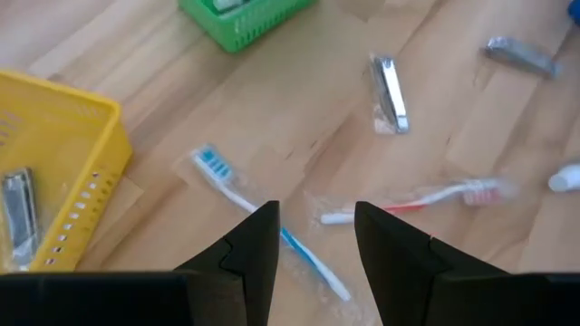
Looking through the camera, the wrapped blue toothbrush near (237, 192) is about 23.7 centimeters away.
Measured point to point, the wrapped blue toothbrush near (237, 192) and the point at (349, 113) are 12.4 centimeters apart.
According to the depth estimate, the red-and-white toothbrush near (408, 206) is 24.6 centimeters from the camera.
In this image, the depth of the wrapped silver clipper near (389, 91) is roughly 27.6 centimeters.
